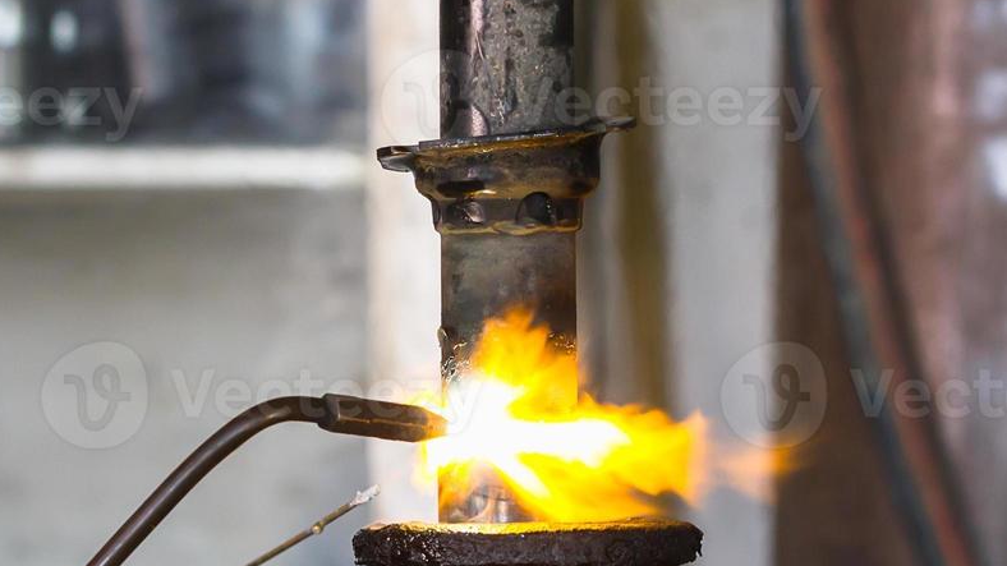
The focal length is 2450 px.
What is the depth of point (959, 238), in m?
1.401
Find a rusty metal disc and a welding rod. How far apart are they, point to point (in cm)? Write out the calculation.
Rusty metal disc: pixel (527, 548), depth ≈ 85.0 cm
Welding rod: pixel (275, 552), depth ≈ 101.0 cm
Offset in the image plane ≈ 9.7 cm
Depth offset = 101.0 − 85.0 = 16.0 cm
Distance = √(offset in the image plane² + depth offset²) = √(9.7² + 16.0²) = 18.7 cm
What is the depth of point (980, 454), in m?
1.412
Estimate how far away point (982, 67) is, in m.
1.388
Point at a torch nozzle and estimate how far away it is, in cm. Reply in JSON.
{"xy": [381, 419], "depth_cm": 90.7}
